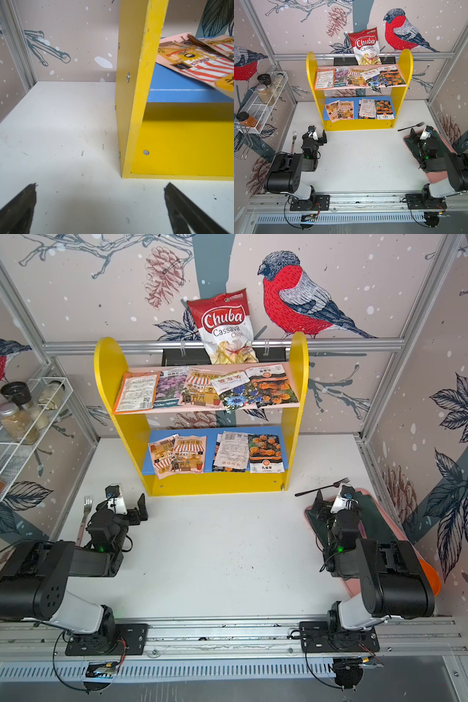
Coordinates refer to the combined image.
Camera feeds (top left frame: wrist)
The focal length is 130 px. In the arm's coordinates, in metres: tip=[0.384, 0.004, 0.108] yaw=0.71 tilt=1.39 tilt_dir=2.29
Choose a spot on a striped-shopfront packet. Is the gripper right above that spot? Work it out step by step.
Striped-shopfront packet: pixel (209, 67)
Where the gripper would land: (101, 230)
Gap right in the picture ≈ 0.111 m
Gap up in the picture ≈ 0.086 m
Picture right, in the arm's axes = (cos(yaw), sin(yaw)) = (cos(0.71), sin(0.71)) = (0.758, 0.652)
Picture up, in the arm's axes = (-sin(yaw), cos(yaw)) = (-0.652, 0.758)
Move = gap right × picture right + gap up × picture up = 0.111 × (0.758, 0.652) + 0.086 × (-0.652, 0.758) = (0.028, 0.138) m
New position = tip + move = (0.384, 0.004) + (0.028, 0.138) = (0.412, 0.142) m
Length of the move = √(0.028² + 0.138²) = 0.141 m
Lined up (within 0.02 m)? 0.141 ≥ 0.02, so no
